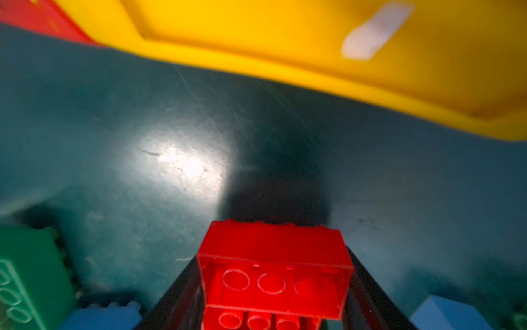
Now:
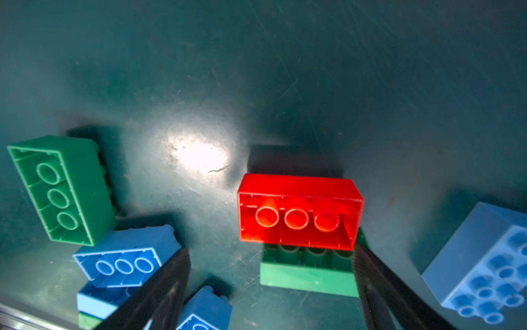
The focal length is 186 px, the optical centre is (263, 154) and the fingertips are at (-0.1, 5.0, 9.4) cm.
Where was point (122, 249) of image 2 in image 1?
out of view
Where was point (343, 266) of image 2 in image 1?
out of view
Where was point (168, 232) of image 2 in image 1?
[132, 315]
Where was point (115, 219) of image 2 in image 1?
[76, 298]
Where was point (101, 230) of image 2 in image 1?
[60, 316]
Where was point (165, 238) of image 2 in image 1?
[127, 324]
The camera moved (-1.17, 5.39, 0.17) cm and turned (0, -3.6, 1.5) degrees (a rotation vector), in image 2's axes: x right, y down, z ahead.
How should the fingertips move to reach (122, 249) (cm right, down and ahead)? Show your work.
Same point in image 1: out of view, so can't triangulate
Estimated depth ≈ 12.0 cm
Right of the camera ≈ -9.2 cm
Down from the camera ≈ 5.8 cm
Offset = (right, down, depth) − fingertips = (-9.2, 5.8, 12.0) − (-0.1, 5.0, 9.4) = (-9.1, 0.8, 2.6) cm
Between the fingers? no
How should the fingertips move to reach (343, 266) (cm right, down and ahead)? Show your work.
Same point in image 1: out of view, so can't triangulate
Estimated depth ≈ 9.9 cm
Right of the camera ≈ 4.3 cm
Down from the camera ≈ 5.6 cm
Offset = (right, down, depth) − fingertips = (4.3, 5.6, 9.9) − (-0.1, 5.0, 9.4) = (4.4, 0.6, 0.5) cm
Between the fingers? maybe
